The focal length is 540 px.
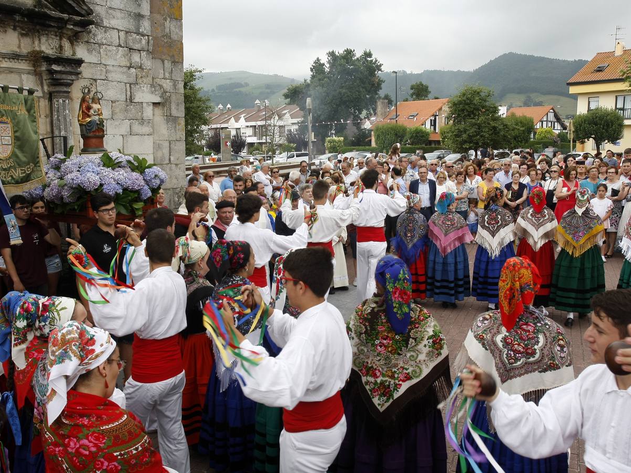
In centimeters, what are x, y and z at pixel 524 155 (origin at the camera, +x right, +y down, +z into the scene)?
(740, -288, 1929)

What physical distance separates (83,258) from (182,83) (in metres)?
7.96

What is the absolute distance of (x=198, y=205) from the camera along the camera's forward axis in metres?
6.52

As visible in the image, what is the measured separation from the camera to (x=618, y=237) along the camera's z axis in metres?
12.2

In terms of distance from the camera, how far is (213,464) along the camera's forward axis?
4449 millimetres

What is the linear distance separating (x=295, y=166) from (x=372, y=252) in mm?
25158

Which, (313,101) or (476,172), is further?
(313,101)

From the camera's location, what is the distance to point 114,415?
266 centimetres

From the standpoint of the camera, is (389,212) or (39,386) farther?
(389,212)

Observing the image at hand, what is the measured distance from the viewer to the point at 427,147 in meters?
51.5

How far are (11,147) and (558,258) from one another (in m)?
7.38

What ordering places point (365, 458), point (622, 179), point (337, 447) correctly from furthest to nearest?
point (622, 179) → point (365, 458) → point (337, 447)

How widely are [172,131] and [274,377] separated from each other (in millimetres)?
8776

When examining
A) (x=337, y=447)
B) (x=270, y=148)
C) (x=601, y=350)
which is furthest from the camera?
(x=270, y=148)

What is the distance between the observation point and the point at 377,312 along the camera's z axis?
148 inches

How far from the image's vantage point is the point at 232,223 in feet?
20.0

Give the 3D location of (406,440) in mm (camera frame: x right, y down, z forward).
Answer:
(624, 1394, 3726)

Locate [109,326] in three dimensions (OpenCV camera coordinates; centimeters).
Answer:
(-134, 59, 354)

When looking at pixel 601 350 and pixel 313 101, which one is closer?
pixel 601 350

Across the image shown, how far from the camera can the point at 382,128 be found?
55.0 m

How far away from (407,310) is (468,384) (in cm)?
135

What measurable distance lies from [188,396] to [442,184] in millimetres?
8082

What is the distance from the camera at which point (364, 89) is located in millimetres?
75101
